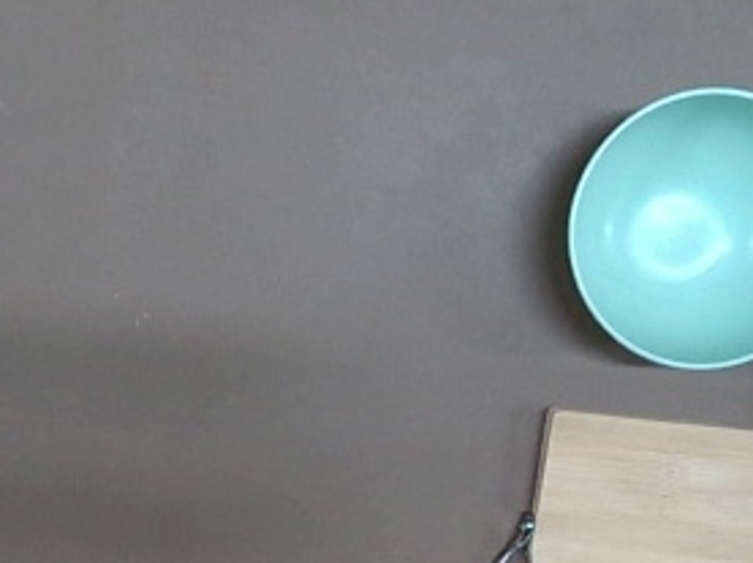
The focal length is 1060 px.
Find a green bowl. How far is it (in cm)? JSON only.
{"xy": [708, 232], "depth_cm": 54.6}
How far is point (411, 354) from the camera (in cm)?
57.1
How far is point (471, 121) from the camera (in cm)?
55.0
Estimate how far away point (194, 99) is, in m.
0.55
